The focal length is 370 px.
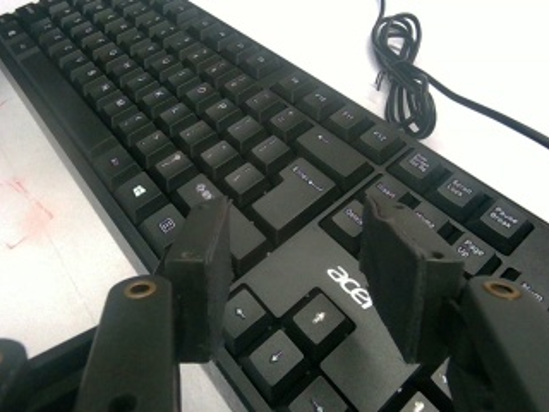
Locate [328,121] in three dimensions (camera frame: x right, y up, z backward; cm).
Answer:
(2.6, 4.1, -18.0)

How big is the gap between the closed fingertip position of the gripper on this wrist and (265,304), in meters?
0.036

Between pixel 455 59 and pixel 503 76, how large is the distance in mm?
31

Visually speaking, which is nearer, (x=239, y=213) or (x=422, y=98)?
(x=239, y=213)

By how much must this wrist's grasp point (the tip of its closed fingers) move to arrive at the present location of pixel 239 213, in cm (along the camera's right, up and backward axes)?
(-2.0, 0.3, -4.0)

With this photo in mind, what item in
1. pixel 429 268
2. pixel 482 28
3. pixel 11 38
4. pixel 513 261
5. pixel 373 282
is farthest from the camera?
pixel 482 28

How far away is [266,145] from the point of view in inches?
6.72

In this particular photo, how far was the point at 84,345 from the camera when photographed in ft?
0.209

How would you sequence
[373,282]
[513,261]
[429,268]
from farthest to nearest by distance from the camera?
[513,261] > [373,282] > [429,268]

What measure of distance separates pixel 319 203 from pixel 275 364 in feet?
0.213

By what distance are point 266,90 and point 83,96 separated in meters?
0.108

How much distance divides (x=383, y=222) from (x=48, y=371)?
72 millimetres

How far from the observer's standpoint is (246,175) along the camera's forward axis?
0.162 meters

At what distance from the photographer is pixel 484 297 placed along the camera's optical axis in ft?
0.215

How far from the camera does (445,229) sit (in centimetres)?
14.5

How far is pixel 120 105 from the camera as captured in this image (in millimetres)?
196

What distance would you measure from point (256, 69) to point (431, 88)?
0.351ft

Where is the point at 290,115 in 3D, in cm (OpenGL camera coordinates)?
(0.8, 4.4, -18.2)

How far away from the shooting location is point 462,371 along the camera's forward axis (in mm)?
68

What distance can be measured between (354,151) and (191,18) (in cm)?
16.0

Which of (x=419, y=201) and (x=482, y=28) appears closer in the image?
(x=419, y=201)

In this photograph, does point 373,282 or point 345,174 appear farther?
point 345,174

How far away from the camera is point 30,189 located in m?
0.190

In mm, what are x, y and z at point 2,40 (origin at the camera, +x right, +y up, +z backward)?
(-186, 113, -247)

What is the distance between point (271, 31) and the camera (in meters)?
0.270

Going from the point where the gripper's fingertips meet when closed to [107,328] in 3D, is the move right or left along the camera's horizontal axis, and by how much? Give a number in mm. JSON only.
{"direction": "left", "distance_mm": 32}

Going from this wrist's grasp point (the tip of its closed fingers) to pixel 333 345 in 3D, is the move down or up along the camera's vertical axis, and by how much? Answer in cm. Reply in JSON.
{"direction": "down", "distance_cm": 4.0}
